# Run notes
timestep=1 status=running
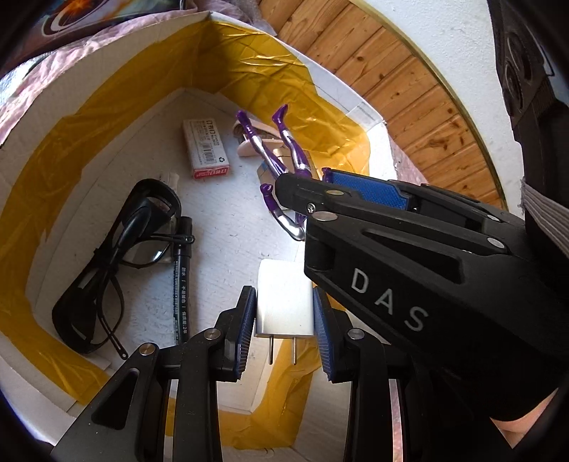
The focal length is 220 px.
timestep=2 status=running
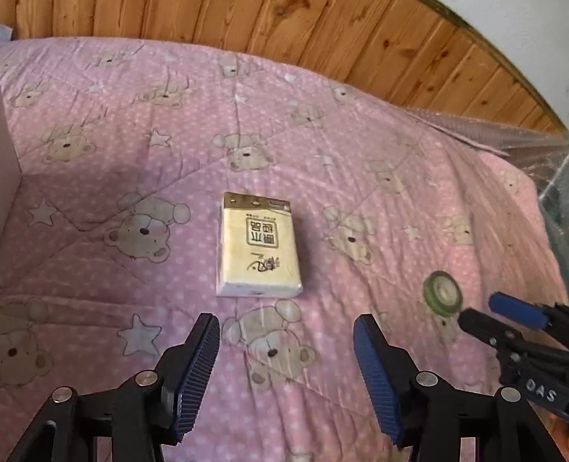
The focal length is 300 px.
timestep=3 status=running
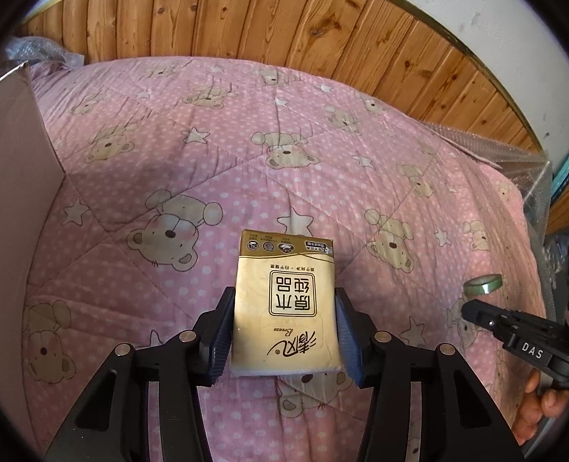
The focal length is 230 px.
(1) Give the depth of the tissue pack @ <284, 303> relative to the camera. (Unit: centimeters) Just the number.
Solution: 10.2
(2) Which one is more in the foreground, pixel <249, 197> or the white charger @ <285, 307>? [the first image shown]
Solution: white charger @ <285, 307>
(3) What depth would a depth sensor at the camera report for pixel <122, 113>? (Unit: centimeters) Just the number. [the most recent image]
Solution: 18.4
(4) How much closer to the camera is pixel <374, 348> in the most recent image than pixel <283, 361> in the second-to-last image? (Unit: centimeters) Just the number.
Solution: 11.1
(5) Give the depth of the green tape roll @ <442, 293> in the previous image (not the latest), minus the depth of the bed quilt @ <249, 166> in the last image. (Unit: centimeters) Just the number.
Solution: 8.0
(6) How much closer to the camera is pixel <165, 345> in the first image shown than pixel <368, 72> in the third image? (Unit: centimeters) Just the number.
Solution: 19.3
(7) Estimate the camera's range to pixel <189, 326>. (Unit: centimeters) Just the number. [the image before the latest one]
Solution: 17.6
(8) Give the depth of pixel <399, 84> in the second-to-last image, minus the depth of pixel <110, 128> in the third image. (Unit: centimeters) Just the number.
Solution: 31.6
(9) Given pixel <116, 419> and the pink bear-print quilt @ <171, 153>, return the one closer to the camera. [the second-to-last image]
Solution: pixel <116, 419>
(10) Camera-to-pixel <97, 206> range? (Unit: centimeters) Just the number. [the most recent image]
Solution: 12.8
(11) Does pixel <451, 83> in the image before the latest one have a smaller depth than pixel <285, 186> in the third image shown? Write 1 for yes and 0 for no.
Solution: 0
